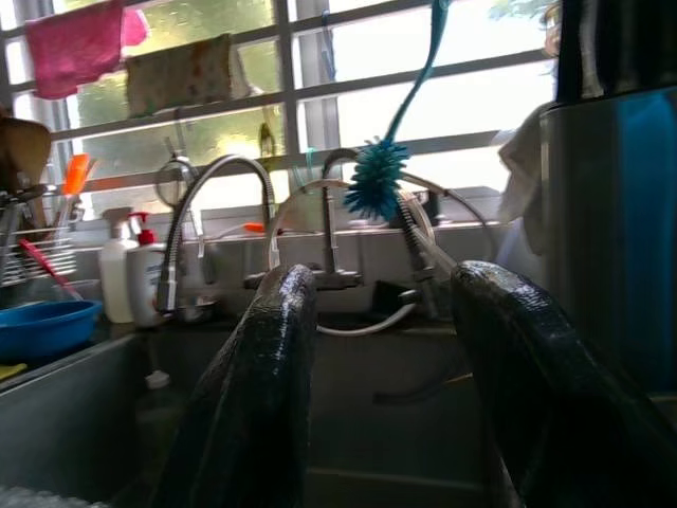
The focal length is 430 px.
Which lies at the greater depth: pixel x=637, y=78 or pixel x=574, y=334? Pixel x=637, y=78.
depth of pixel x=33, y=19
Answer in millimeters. 814 mm.
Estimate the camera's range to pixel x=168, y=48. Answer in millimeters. 726 mm.
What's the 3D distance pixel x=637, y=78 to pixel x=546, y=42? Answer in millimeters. 244 mm.
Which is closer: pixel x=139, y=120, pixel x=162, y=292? Pixel x=162, y=292.
